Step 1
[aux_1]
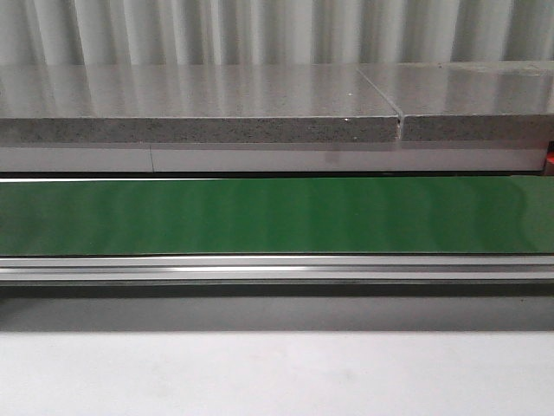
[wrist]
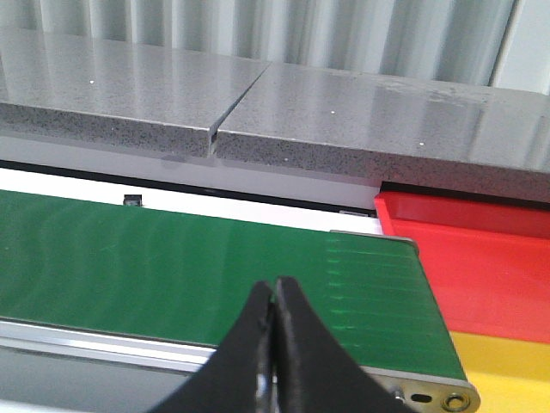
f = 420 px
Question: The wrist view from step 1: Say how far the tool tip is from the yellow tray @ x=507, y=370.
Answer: about 0.303 m

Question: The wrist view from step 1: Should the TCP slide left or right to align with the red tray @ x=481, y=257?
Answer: right

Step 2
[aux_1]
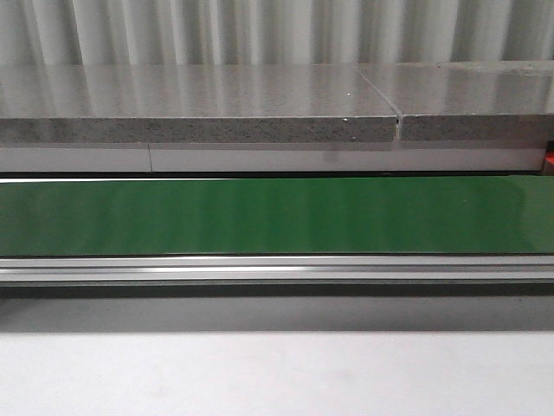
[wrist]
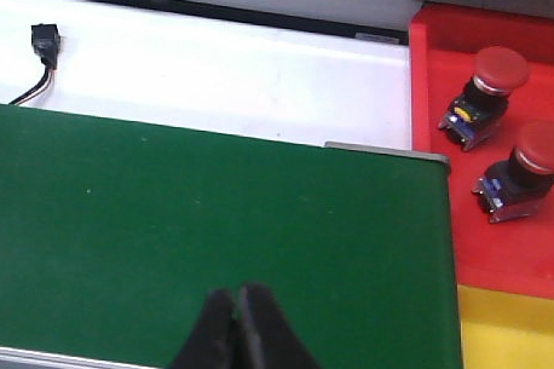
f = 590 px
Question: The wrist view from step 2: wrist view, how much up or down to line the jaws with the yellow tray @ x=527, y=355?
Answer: 0.166 m down

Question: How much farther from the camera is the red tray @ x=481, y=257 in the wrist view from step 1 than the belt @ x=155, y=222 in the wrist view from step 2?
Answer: 0.155 m

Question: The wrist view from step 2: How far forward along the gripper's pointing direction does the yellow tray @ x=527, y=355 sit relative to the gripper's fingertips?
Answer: about 0.212 m

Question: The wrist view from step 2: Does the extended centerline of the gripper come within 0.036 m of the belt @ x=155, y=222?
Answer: no

